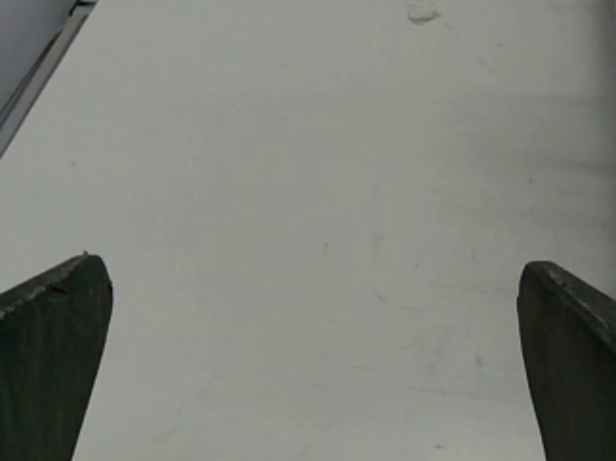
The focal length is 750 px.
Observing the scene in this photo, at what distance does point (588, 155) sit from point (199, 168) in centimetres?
25.7

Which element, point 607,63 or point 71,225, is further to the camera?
point 607,63

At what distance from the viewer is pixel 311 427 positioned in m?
0.38

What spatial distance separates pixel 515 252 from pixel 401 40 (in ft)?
0.69

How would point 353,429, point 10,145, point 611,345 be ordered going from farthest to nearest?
point 10,145
point 353,429
point 611,345

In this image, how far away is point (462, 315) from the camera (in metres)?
0.42

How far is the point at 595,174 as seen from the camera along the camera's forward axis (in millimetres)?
474

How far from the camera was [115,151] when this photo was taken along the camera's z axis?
50.9 centimetres

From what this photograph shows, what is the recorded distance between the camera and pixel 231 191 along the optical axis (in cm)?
48.2

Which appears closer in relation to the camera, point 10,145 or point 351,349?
point 351,349

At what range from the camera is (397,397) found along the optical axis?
0.39m

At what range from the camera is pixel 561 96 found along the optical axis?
521mm

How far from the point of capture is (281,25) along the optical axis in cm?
58.5

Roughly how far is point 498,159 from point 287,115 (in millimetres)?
148

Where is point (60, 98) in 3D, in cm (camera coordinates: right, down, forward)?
(-17.9, -9.6, 54.5)

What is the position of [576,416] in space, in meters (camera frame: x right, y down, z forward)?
(0.040, 0.028, 0.112)

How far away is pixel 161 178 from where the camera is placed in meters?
0.49

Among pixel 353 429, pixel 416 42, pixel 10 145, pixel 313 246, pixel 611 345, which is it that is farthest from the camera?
pixel 416 42

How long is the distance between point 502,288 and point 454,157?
10.5 centimetres

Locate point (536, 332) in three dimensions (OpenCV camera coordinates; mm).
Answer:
(41, 18, 135)

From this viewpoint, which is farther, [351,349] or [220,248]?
[220,248]

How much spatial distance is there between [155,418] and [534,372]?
0.29m
